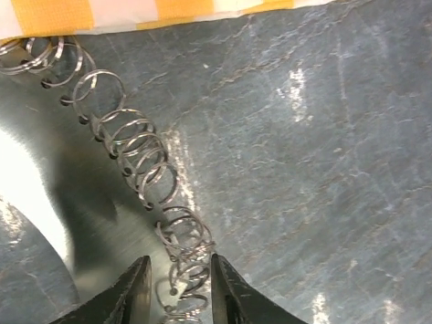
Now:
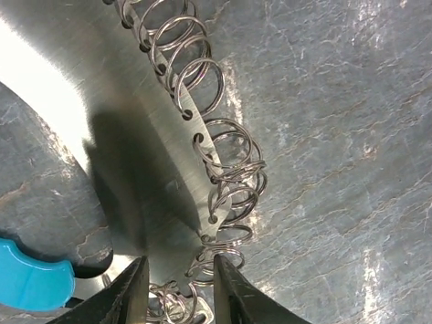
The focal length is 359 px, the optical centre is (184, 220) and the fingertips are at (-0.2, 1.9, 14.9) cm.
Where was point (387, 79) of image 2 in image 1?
[305, 171]
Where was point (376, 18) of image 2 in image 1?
[292, 128]
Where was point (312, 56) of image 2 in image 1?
[247, 156]
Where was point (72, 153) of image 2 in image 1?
[48, 241]
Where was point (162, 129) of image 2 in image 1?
[128, 219]
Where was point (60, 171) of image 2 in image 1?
[37, 256]
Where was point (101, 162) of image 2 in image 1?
[75, 248]
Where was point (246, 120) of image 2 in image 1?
[197, 207]
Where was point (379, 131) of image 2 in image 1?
[304, 210]
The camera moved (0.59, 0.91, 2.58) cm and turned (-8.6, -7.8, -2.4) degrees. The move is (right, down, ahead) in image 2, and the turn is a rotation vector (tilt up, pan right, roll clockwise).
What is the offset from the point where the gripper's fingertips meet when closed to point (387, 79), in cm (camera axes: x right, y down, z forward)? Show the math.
Same point in image 1: (305, 171)
Lens distortion: small
Corrected for the turn = (305, 171) rotated by (8.6, 7.8, 2.4) degrees = (371, 117)
Disparity in y = 117 - 79 = 38 px
Pixels from centre = 117 - 220 = -103 px
Depth = (focal length * move down - pixels from centre * move ahead) / disparity = (359 * 0.91 - (-103) * 2.58) / 38 = (326.69 - (-265.74)) / 38 = 592.43 / 38 = 15.6 cm
Right of the camera = (x - centre x) * depth / focal length = (387 - 184) * 15.6 / 359 = 8.8 cm
Down from the camera = (y - centre y) * depth / focal length = (79 - 220) * 15.6 / 359 = -6.1 cm
Offset = (right, down, depth) - fingertips = (8.8, -6.1, 15.6) - (-0.2, 1.9, 14.9) = (9.0, -8.0, 0.7) cm
Between the fingers? no
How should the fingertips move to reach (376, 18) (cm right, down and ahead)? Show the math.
Same point in image 1: (292, 128)
Lens distortion: small
Corrected for the turn = (292, 128) rotated by (8.6, 7.8, 2.4) degrees = (361, 67)
Disparity in y = 67 - 18 = 49 px
Pixels from centre = 67 - 220 = -153 px
Depth = (focal length * move down - pixels from centre * move ahead) / disparity = (359 * 0.91 - (-153) * 2.58) / 49 = (326.69 - (-394.74)) / 49 = 721.43 / 49 = 14.7 cm
Right of the camera ≈ 8.0 cm
Down from the camera ≈ -8.4 cm
Offset = (right, down, depth) - fingertips = (8.0, -8.4, 14.7) - (-0.2, 1.9, 14.9) = (8.2, -10.3, -0.2) cm
Between the fingers? no
